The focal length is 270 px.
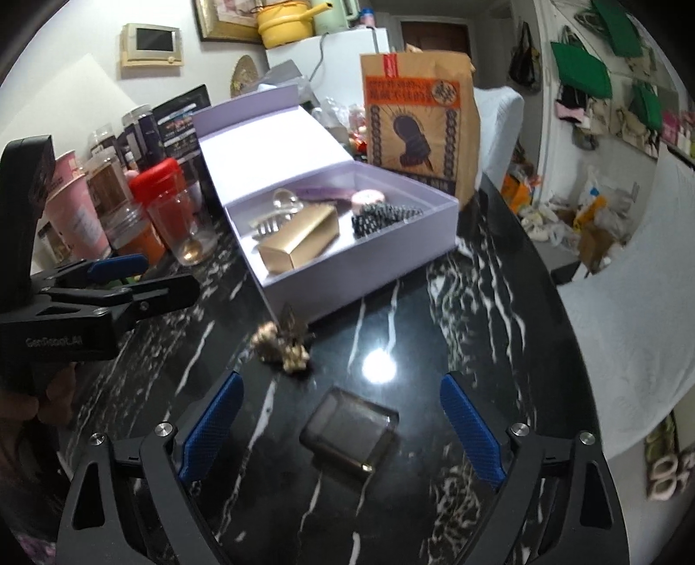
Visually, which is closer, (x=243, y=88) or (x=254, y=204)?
(x=254, y=204)

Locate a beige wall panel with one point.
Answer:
[152,44]

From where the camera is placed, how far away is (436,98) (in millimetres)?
253

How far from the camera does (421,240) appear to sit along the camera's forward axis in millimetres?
257

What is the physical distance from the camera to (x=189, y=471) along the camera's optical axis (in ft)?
0.19

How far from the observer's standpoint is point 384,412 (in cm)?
14.3

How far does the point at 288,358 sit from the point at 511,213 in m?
0.38

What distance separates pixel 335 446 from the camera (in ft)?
0.43

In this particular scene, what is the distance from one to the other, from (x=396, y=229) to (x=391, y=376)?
128 mm

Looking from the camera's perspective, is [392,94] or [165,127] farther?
[165,127]

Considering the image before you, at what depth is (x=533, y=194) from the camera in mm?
1483

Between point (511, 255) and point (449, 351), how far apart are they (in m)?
0.16

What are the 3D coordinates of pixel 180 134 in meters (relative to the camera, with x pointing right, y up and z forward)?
(-0.320, 0.320, 0.382)

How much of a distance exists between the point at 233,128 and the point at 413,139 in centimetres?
33.9

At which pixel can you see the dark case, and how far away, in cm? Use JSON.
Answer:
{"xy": [349, 437], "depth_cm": 13.2}

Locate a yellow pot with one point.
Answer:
(286, 21)

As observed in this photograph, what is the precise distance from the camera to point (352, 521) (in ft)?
0.39

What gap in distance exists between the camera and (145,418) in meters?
0.18

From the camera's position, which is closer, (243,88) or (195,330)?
(195,330)

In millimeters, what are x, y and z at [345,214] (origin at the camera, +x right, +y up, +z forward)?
(5, 118, 373)

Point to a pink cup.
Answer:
(75,208)
